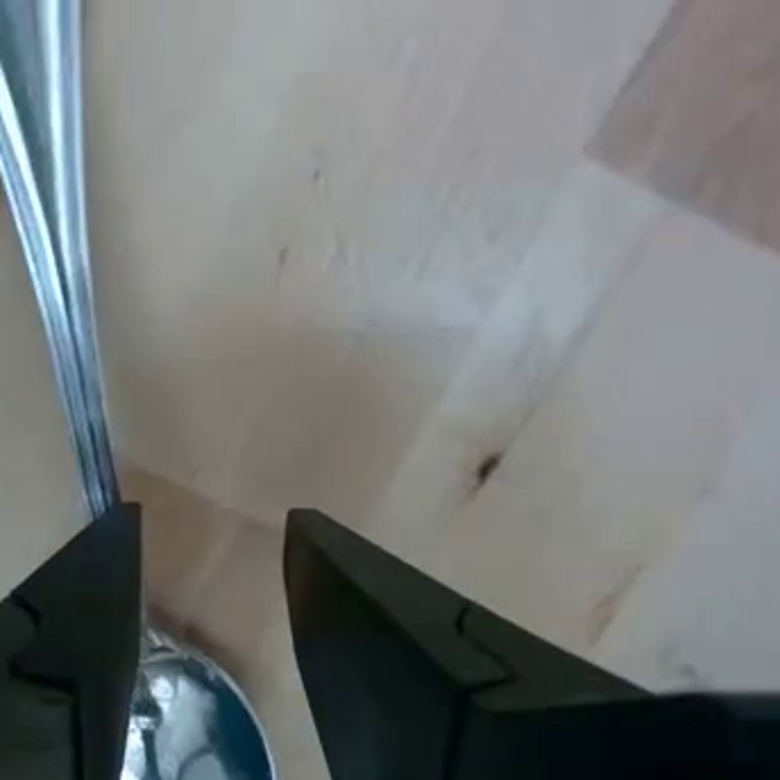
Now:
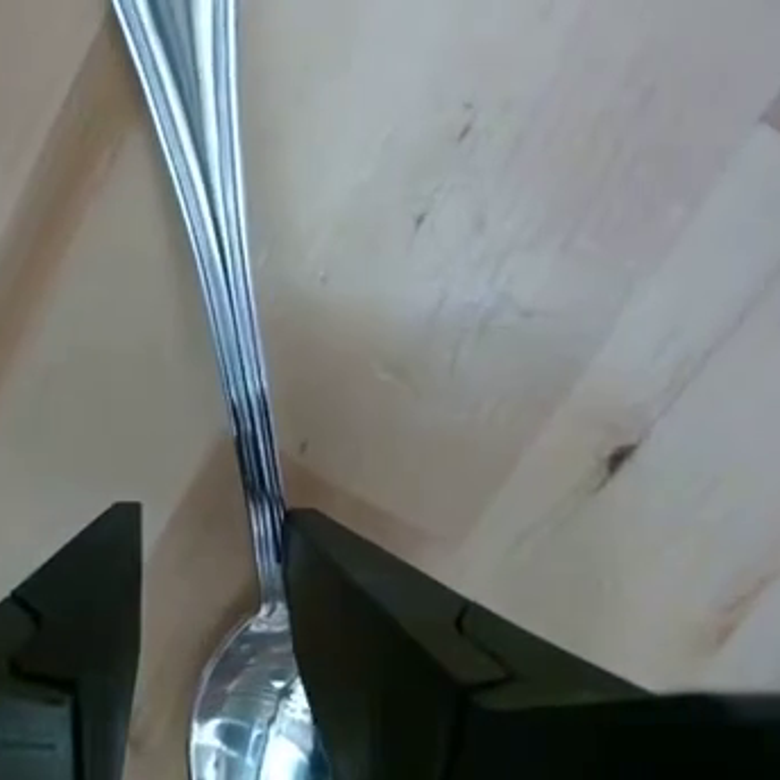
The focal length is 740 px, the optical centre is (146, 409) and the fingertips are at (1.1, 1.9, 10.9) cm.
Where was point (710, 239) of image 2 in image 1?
[550, 261]
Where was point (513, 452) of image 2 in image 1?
[389, 464]
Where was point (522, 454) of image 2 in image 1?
[398, 466]
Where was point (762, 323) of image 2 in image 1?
[605, 336]
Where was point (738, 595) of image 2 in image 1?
[611, 588]
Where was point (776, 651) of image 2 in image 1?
[652, 639]
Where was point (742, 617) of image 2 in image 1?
[616, 610]
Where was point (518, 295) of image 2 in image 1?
[381, 320]
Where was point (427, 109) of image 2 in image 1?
[281, 156]
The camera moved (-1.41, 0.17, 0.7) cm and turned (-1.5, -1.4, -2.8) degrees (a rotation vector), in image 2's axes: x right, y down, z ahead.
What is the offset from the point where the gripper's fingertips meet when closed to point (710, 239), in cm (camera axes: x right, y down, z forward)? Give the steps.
Same point in image 1: (550, 261)
Lens distortion: small
With the camera's turn undone = (550, 261) rotated by (1.5, 1.4, 2.8) degrees = (583, 259)
Disparity in x = 583 − 710 = -127 px
Pixels from centre = 583 − 146 = 437 px
Depth = (focal length × move right − pixels from centre × move ahead) / disparity = (740 × (-1.41) − 437 × 0.7) / (-127) = (-1043.4 − 305.9) / (-127) = -1349.3 / (-127) = 10.6 cm
Right of the camera = (x − centre x) × depth / focal length = (710 − 146) × 10.6 / 740 = 8.1 cm
Down from the camera = (y − centre y) × depth / focal length = (239 − 409) × 10.6 / 740 = -2.4 cm
Offset = (right, down, depth) − fingertips = (8.1, -2.4, 10.6) − (1.1, 1.9, 10.9) = (7.0, -4.3, -0.3) cm
If I closed now, would that point be between the fingertips? no
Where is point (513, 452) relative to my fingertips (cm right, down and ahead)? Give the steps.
Same point in image 1: (389, 464)
Lens distortion: small
With the camera's turn undone = (389, 464) rotated by (1.5, 1.4, 2.8) degrees = (406, 457)
Disparity in x = 406 − 513 = -107 px
Pixels from centre = 406 − 146 = 260 px
Depth = (focal length × move right − pixels from centre × move ahead) / disparity = (740 × (-1.41) − 260 × 0.7) / (-107) = (-1043.4 − 182) / (-107) = -1225.4 / (-107) = 11.5 cm
Right of the camera = (x − centre x) × depth / focal length = (513 − 146) × 11.5 / 740 = 5.7 cm
Down from the camera = (y − centre y) × depth / focal length = (452 − 409) × 11.5 / 740 = 0.7 cm
Offset = (right, down, depth) − fingertips = (5.7, 0.7, 11.5) − (1.1, 1.9, 10.9) = (4.6, -1.2, 0.6) cm
If I closed now, would that point be between the fingertips? maybe
